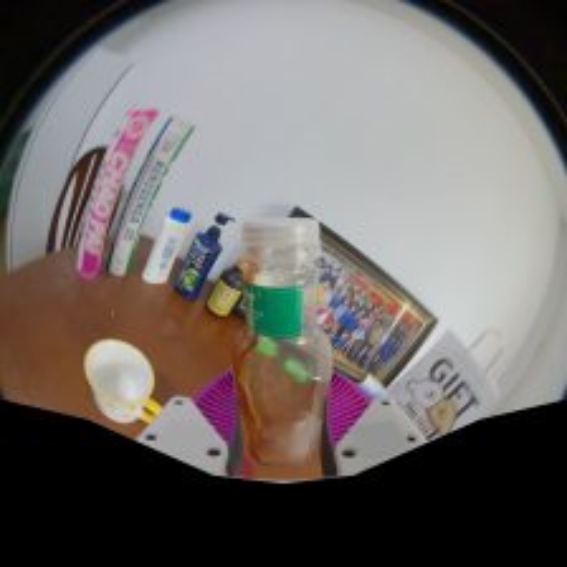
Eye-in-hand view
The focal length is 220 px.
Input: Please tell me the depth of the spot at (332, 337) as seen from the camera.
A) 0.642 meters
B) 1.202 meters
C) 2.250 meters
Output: A) 0.642 meters
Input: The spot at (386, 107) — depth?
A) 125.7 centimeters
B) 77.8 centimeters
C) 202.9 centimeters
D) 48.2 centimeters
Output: D) 48.2 centimeters
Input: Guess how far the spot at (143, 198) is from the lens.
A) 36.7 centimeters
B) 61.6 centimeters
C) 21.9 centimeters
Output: A) 36.7 centimeters
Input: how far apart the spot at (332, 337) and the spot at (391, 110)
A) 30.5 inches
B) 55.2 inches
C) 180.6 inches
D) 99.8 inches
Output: A) 30.5 inches
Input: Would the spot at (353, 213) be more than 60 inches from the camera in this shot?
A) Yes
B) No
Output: B) No
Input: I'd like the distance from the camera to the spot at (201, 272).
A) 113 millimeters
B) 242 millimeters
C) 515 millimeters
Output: C) 515 millimeters
